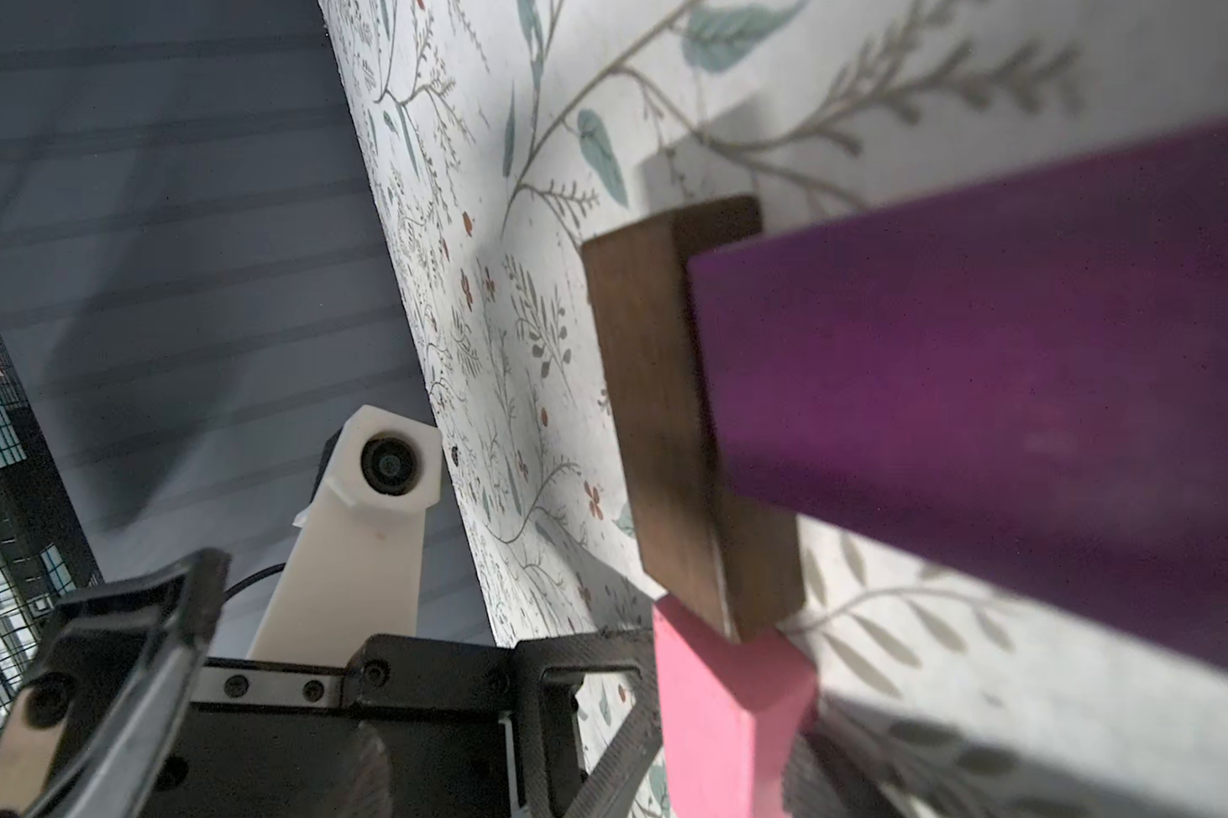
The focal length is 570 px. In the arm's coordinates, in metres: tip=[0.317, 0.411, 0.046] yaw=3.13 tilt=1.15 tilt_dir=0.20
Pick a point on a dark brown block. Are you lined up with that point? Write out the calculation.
Dark brown block: pixel (716, 542)
Going straight down, the gripper lands at: (768, 676)
Gap right in the image ≈ -0.004 m
Gap up in the image ≈ 0.037 m
Image right, in the arm's axes = (cos(yaw), sin(yaw)) = (cos(3.13), sin(3.13)) = (-1.000, 0.012)
Image up, in the arm's axes = (-sin(yaw), cos(yaw)) = (-0.012, -1.000)
Move = gap right × image right + gap up × image up = -0.004 × (-1.000, 0.012) + 0.037 × (-0.012, -1.000) = (0.004, -0.037) m
Goal = tip + move = (0.317, 0.411) + (0.004, -0.037) = (0.321, 0.374) m
Length of the move = √(0.004² + (-0.037)²) = 0.037 m
Lined up (within 0.02 m)? 0.037 ≥ 0.02, so no
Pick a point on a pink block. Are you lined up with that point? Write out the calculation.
Pink block: pixel (733, 692)
Going straight down, the gripper lands at: (768, 676)
Gap right in the image ≈ 0.005 m, ignoring height (the point only appears left of the landing spot because of the viewpoint)
Gap up in the image ≈ 0.013 m, ignoring height (the point only appears below the landing spot because of the viewpoint)
Image right, in the arm's axes = (cos(yaw), sin(yaw)) = (cos(3.13), sin(3.13)) = (-1.000, 0.012)
Image up, in the arm's axes = (-sin(yaw), cos(yaw)) = (-0.012, -1.000)
Move = gap right × image right + gap up × image up = 0.005 × (-1.000, 0.012) + 0.013 × (-0.012, -1.000) = (-0.005, -0.013) m
Goal = tip + move = (0.317, 0.411) + (-0.005, -0.013) = (0.312, 0.398) m
Length of the move = √((-0.005)² + (-0.013)²) = 0.014 m
Lined up (within 0.02 m)? 0.014 < 0.02, so yes
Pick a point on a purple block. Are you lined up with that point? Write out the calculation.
Purple block: pixel (1081, 377)
Going straight down, the gripper lands at: (768, 676)
Gap right in the image ≈ 0.025 m
Gap up in the image ≈ 0.079 m
Image right, in the arm's axes = (cos(yaw), sin(yaw)) = (cos(3.13), sin(3.13)) = (-1.000, 0.012)
Image up, in the arm's axes = (-sin(yaw), cos(yaw)) = (-0.012, -1.000)
Move = gap right × image right + gap up × image up = 0.025 × (-1.000, 0.012) + 0.079 × (-0.012, -1.000) = (-0.026, -0.079) m
Goal = tip + move = (0.317, 0.411) + (-0.026, -0.079) = (0.291, 0.332) m
Length of the move = √((-0.026)² + (-0.079)²) = 0.083 m
Lined up (within 0.02 m)? 0.083 ≥ 0.02, so no
